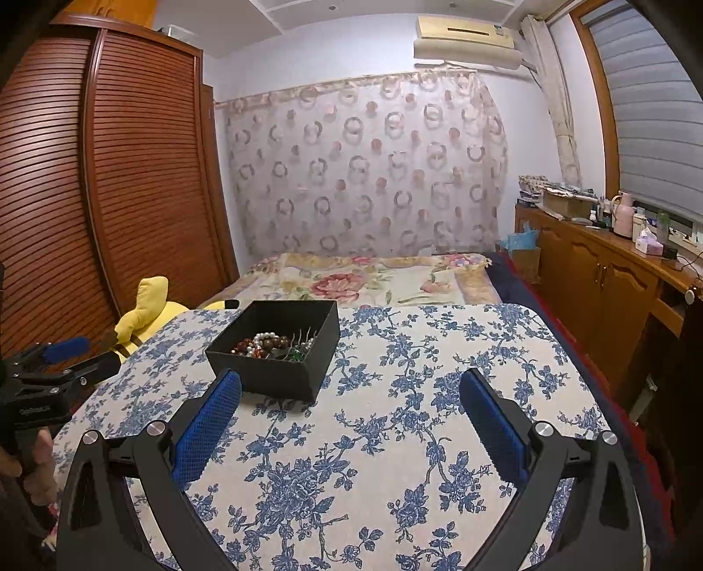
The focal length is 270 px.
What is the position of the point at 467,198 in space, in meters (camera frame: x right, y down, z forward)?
(0.931, -0.777, 1.902)

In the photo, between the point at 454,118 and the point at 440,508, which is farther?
the point at 454,118

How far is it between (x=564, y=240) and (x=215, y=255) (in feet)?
6.68

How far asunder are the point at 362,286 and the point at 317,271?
333mm

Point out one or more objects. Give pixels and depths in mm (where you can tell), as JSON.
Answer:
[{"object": "cluttered wooden sideboard", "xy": [615, 264]}, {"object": "wooden wardrobe", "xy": [110, 176]}, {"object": "blue-flowered tablecloth", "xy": [418, 417], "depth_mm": 237}, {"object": "black open box", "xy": [268, 374], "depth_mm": 263}, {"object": "yellow plush toy", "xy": [145, 312], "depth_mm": 592}]

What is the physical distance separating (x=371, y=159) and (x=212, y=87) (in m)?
1.59

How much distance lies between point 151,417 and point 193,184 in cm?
124.0

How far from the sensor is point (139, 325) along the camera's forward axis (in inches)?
22.80

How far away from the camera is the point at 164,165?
883mm

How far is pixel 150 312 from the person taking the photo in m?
0.61

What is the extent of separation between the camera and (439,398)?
0.834ft

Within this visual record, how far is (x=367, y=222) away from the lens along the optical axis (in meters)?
2.13

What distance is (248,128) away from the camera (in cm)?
188.5

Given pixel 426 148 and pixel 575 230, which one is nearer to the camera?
pixel 575 230

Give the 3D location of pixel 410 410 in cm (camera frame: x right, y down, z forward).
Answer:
(5.9, 11.2, 24.6)

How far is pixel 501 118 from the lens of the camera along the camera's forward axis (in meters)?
1.58

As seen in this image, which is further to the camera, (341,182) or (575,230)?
(341,182)

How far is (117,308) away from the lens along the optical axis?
2.304ft
